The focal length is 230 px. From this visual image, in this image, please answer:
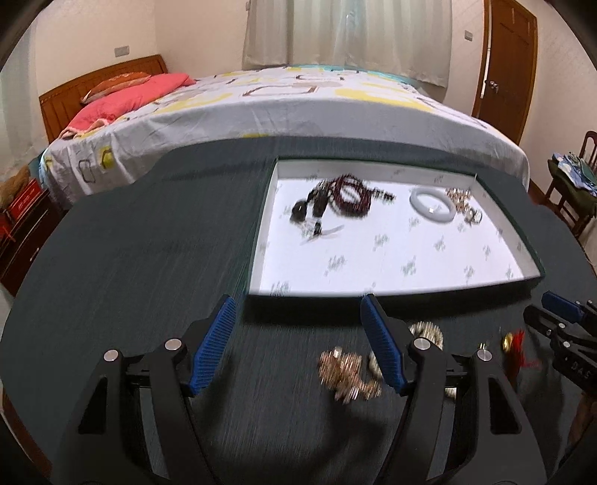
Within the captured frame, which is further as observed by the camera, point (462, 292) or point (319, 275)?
point (319, 275)

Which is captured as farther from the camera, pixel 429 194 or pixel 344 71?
pixel 344 71

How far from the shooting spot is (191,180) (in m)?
0.337

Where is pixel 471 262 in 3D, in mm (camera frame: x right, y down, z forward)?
(197, 25, 208)

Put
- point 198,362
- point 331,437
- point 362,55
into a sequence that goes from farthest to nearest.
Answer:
point 362,55 > point 331,437 > point 198,362

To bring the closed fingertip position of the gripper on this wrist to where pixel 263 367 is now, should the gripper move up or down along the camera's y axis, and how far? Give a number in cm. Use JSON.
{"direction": "down", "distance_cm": 5.8}

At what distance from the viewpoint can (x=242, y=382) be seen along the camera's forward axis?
0.459ft

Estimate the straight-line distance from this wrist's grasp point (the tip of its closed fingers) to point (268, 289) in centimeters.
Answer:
7.0

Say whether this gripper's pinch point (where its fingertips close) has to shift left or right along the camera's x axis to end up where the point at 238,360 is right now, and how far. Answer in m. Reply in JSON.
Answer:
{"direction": "left", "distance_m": 0.045}

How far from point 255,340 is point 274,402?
5.2 cm

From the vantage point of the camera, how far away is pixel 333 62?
4.480ft

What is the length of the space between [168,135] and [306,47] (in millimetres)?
1473

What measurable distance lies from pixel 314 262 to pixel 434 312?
0.402 feet

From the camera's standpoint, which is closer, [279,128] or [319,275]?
[319,275]

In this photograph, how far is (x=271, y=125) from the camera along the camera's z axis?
1.623 ft

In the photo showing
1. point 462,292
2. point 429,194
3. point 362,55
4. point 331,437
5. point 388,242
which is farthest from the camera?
point 362,55

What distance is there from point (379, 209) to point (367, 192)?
0.031 meters

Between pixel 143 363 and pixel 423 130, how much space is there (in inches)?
24.24

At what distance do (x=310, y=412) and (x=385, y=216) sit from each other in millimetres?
222

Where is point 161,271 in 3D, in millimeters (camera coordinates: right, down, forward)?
(-144, 32, 209)

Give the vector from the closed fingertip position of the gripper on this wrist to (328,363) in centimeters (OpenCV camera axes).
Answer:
(2.1, 5.3, 1.7)

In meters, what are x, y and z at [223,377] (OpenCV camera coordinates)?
(-0.055, 0.100, 0.141)

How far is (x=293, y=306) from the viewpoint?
16.3cm

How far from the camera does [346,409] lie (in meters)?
0.125

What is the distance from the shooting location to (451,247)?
22.6cm

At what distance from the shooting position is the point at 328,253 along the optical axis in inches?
8.79

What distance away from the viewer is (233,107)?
485 millimetres
